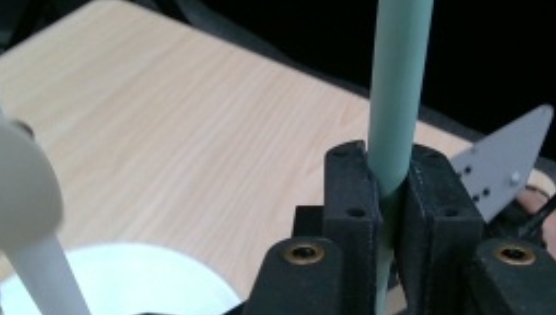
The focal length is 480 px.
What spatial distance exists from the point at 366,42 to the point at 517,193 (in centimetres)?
120.0

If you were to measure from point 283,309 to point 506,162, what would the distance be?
0.785 ft

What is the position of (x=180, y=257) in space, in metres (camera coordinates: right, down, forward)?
(-0.076, 0.080, 0.389)

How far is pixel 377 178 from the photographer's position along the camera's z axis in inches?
3.92

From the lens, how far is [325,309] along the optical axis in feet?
0.207

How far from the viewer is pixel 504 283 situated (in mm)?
65

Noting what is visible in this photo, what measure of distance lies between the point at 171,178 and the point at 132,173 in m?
0.035

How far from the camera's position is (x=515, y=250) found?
0.074 metres

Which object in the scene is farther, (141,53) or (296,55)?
(296,55)

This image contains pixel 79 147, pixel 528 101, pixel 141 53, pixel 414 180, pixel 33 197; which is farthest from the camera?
pixel 528 101

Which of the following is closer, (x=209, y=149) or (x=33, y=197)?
(x=33, y=197)

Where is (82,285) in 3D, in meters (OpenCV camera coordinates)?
(-0.141, 0.094, 0.367)

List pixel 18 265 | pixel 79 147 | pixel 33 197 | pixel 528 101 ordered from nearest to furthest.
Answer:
pixel 33 197 → pixel 18 265 → pixel 79 147 → pixel 528 101

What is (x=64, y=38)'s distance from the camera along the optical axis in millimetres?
579

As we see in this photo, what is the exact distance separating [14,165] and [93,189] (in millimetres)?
312

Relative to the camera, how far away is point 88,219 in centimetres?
41.9

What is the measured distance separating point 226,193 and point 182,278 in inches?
3.91

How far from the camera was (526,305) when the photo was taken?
0.060 m

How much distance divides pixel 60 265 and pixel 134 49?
1.319ft

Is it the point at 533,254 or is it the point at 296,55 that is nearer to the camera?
the point at 533,254

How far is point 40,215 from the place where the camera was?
0.525 feet

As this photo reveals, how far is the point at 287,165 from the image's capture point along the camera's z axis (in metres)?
0.484

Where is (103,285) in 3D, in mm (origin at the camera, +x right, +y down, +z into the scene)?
(-127, 95, 368)
